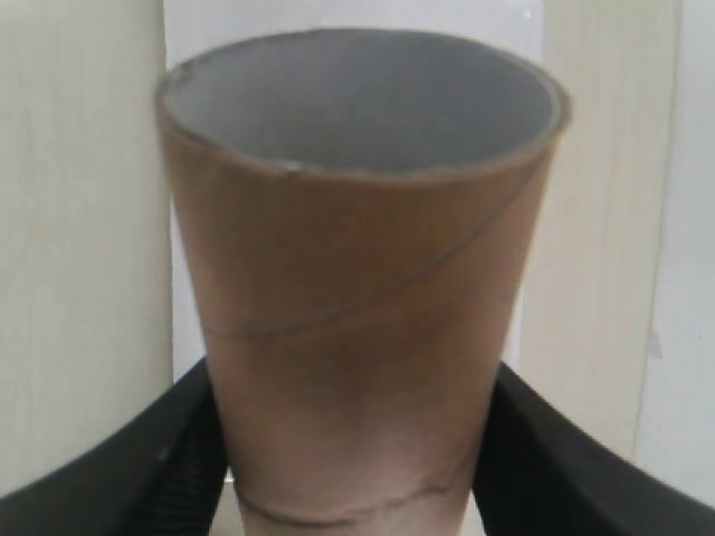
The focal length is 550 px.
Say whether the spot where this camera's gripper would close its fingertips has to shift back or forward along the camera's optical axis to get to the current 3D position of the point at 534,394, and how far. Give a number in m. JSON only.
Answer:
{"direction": "back", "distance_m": 0.020}

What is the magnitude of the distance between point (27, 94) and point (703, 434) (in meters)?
0.43

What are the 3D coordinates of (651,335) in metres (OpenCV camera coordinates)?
(0.215, 0.065, 0.404)

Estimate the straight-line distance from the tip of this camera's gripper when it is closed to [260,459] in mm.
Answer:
37

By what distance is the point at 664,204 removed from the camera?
0.39 metres

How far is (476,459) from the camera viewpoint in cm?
10.5

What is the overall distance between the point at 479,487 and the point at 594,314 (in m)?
0.31

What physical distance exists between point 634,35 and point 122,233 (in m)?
0.33

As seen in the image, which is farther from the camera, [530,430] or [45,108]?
[45,108]

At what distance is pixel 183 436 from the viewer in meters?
0.08

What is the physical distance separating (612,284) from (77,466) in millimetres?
377

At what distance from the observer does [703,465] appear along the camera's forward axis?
0.37 metres

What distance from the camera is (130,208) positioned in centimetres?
22.5

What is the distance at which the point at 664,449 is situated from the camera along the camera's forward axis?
1.306ft

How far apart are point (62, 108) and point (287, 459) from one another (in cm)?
18.3

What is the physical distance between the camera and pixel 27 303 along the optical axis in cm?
21.2

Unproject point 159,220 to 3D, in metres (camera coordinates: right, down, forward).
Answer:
(-0.082, -0.011, 0.231)

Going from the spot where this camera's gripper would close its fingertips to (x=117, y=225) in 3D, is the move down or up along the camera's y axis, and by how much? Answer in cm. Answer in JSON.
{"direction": "up", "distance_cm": 4.0}

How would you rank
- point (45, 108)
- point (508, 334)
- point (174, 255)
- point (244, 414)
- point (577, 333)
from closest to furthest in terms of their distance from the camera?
point (244, 414)
point (45, 108)
point (174, 255)
point (508, 334)
point (577, 333)

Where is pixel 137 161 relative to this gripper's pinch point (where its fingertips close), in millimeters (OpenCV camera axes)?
(-88, -66, 105)

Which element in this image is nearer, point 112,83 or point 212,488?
point 212,488

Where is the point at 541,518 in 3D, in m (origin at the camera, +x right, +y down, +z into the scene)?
(0.025, 0.037, 0.076)

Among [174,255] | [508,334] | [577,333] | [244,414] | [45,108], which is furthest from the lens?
[577,333]

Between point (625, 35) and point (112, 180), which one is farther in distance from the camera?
point (625, 35)

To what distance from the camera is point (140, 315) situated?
0.763 ft

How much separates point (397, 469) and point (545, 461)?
21mm

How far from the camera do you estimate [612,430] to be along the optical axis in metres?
0.41
